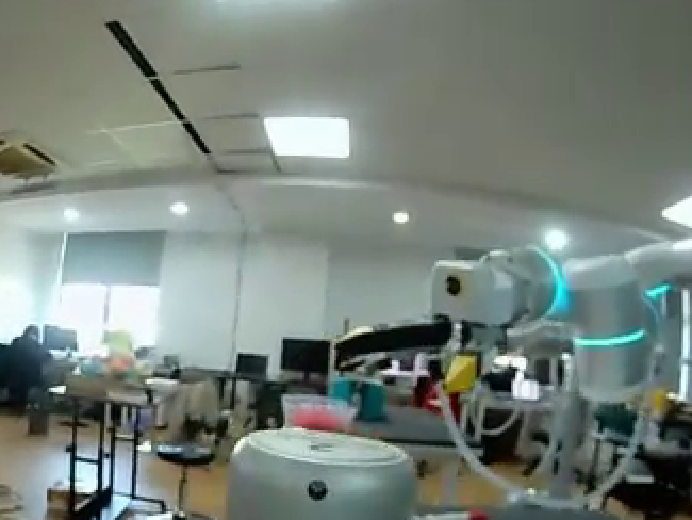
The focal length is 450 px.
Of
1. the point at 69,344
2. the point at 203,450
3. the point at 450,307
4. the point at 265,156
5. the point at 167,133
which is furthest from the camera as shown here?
the point at 69,344

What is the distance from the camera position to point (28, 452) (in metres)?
2.700

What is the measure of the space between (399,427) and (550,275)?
4.407ft

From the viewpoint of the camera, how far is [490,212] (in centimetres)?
432.0

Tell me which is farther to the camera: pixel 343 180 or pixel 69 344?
pixel 69 344

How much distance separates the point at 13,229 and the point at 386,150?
4.416 meters

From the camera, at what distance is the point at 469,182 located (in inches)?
154.31

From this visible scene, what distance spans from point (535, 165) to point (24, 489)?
14.382ft

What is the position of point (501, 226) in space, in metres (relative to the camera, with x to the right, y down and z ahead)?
(1.660, -0.405, 4.626)

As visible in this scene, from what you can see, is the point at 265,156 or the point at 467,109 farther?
the point at 265,156

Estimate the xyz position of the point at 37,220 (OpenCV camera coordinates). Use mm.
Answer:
(-3597, -651, 4487)

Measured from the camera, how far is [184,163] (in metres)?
3.812

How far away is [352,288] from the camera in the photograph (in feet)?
16.734

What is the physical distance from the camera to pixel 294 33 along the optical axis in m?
2.217

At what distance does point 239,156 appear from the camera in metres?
3.738

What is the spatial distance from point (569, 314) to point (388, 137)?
2.994 metres

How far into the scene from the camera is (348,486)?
85 mm

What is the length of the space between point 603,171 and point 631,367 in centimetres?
346.7

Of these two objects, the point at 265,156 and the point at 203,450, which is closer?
the point at 203,450

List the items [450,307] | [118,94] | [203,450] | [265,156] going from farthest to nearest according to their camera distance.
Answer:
[265,156] > [118,94] > [203,450] > [450,307]

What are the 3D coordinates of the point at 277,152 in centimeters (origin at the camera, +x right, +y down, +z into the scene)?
(-51.7, -88.5, 358.6)

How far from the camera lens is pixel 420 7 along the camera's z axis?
6.524 ft

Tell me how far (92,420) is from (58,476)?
1702 millimetres
